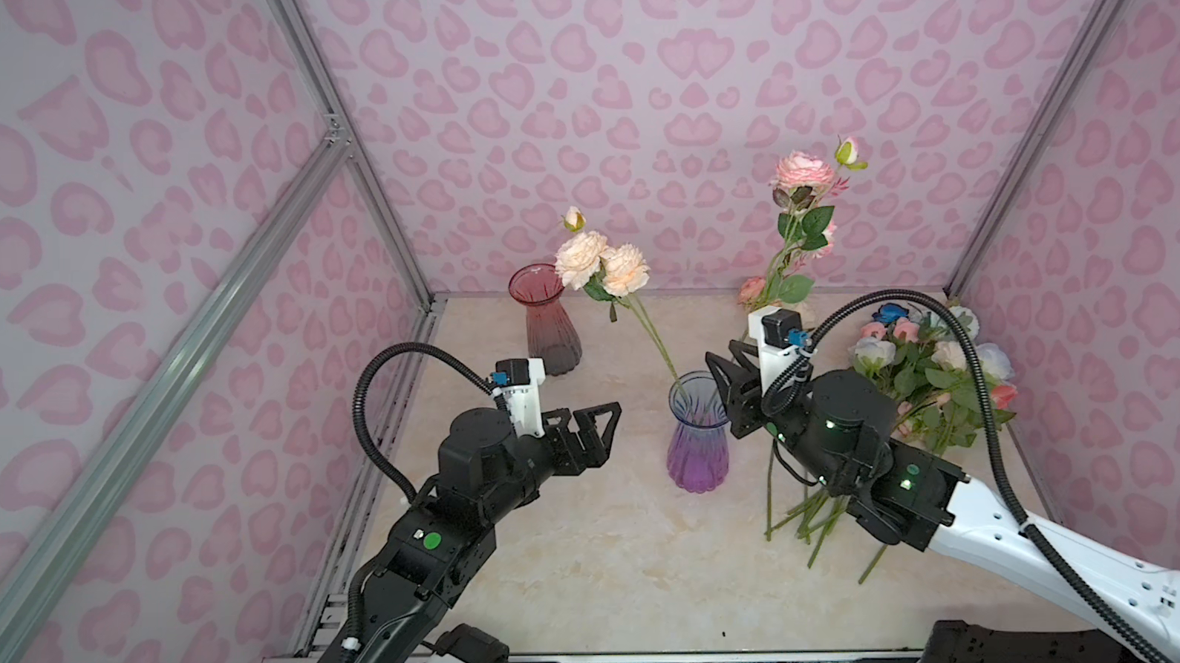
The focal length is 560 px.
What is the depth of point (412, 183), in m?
1.055
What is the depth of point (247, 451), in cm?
76.3
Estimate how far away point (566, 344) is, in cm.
104.3
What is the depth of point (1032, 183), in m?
1.010
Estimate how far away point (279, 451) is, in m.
0.829
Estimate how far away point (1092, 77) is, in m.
0.865
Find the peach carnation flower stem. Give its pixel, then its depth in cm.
(610, 275), 70.5 cm
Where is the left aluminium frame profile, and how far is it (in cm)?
(341, 149), 90.7 cm
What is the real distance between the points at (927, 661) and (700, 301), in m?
0.771
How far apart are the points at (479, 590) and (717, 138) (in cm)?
84.5
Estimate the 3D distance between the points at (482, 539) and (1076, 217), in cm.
102.6
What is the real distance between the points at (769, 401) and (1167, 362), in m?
0.632
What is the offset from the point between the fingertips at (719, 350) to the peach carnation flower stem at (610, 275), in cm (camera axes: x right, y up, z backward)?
-13.4, 9.5, -3.7
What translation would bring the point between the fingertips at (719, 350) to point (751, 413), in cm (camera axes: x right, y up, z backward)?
2.6, -6.4, 8.1
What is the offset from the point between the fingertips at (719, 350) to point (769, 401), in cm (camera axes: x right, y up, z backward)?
3.6, -4.7, 12.6
